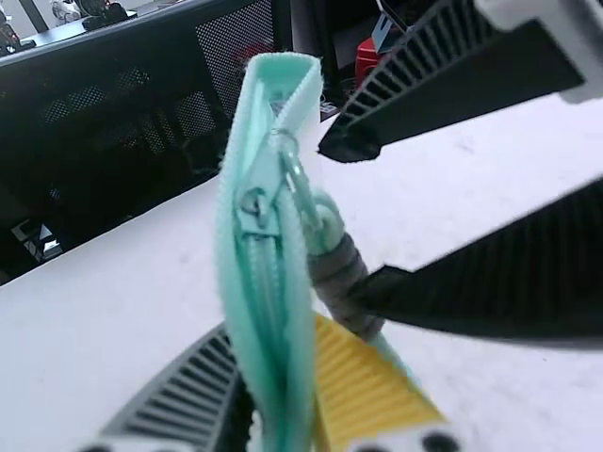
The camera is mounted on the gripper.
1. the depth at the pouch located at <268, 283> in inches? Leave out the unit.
3.6
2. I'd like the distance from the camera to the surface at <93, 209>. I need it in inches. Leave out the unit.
26.2
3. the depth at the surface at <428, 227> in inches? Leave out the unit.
14.3
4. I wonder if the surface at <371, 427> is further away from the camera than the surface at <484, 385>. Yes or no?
No
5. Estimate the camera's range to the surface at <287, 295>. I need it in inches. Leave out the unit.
3.6
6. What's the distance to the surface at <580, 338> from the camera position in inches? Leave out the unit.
2.5
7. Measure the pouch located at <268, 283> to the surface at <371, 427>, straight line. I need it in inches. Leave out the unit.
1.4
